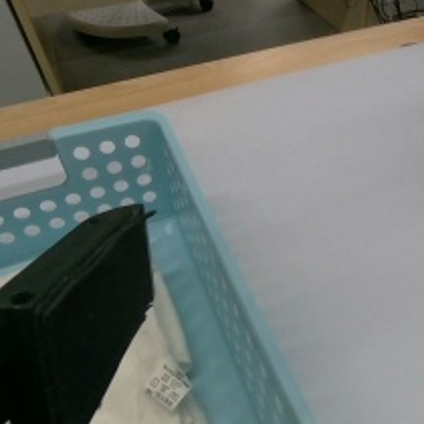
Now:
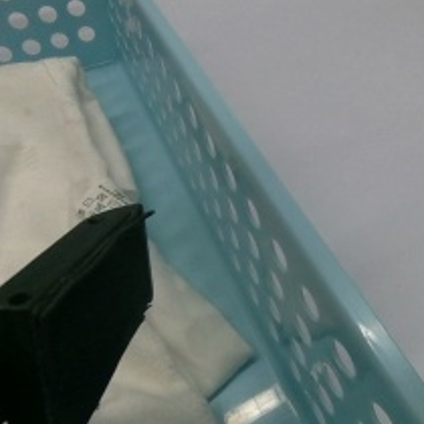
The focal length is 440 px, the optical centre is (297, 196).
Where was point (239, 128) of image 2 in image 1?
[287, 370]
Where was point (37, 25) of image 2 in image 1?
[112, 194]
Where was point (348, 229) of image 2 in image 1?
[366, 399]
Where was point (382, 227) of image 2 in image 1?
[396, 398]
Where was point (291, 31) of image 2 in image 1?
[321, 185]
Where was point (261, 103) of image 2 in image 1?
[294, 263]
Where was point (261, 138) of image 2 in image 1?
[293, 300]
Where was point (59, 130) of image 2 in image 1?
hidden
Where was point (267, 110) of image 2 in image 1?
[299, 269]
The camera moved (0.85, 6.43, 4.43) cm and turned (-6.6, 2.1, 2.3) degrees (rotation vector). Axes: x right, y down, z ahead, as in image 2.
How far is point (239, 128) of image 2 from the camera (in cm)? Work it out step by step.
Same point in image 1: (287, 370)
Lens distortion: small
Without the rotation = (287, 370) rotated by (6.6, -2.1, -2.3) degrees = (277, 314)
Parallax in y = 314 - 128 = 186 px
Pixels from centre = 314 - 196 = 118 px
Depth = (focal length * move down - pixels from centre * move ahead) / parallax = (440 * 6.43 - 118 * 4.43) / 186 = (2829.2 - 522.74) / 186 = 2306.46 / 186 = 12.4 cm
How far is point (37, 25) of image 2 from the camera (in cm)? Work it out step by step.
Same point in image 1: (112, 194)
Lens distortion: small
Without the rotation = (112, 194) rotated by (6.6, -2.1, -2.3) degrees = (91, 151)
Parallax in y = 151 - 25 = 126 px
Pixels from centre = 151 - 196 = -45 px
Depth = (focal length * move down - pixels from centre * move ahead) / parallax = (440 * 6.43 - (-45) * 4.43) / 126 = (2829.2 - (-199.35)) / 126 = 3028.55 / 126 = 24.0 cm
